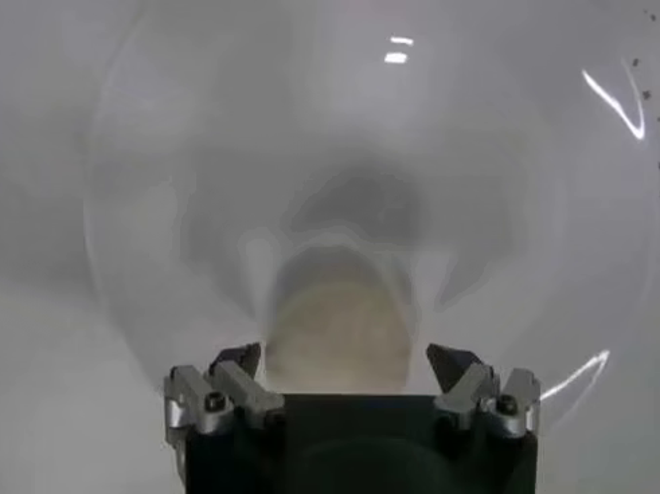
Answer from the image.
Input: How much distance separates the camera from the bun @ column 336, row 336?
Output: 25.8cm
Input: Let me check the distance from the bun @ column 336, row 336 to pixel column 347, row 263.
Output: 4.3cm
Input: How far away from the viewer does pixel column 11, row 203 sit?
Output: 23.8cm
